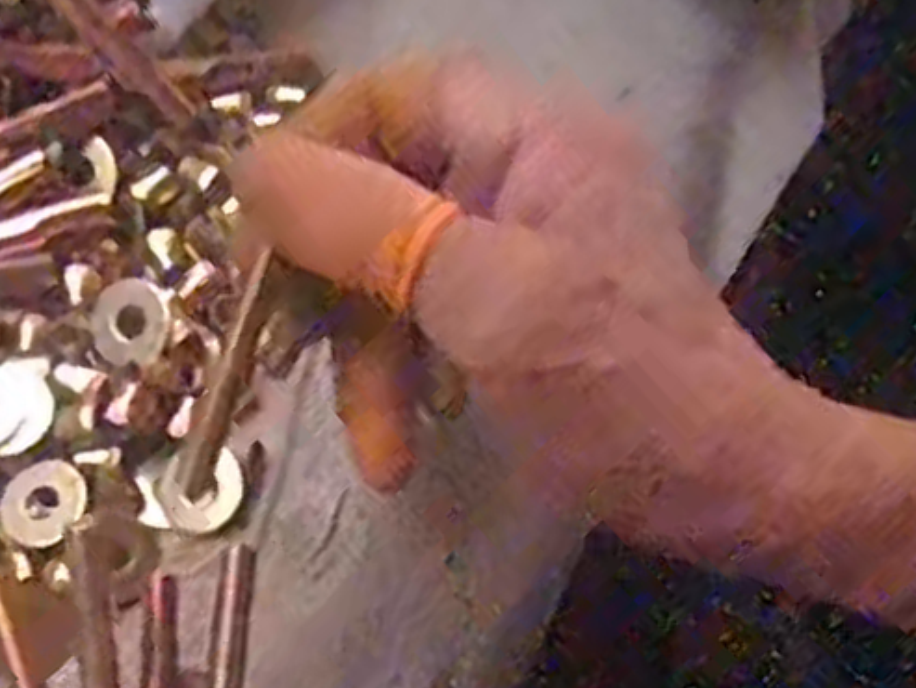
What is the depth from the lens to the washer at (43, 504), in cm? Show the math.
Edge pixels: (0, 504), (88, 504)
Physical span parallel to the image plane ≈ 2.1 cm
Apparent span = 88 − 0 = 88 px
Focal length ≈ 1250 px
Depth = focal length × physical span / apparent span = 1250 × 2.1 / 88 = 29.8 cm
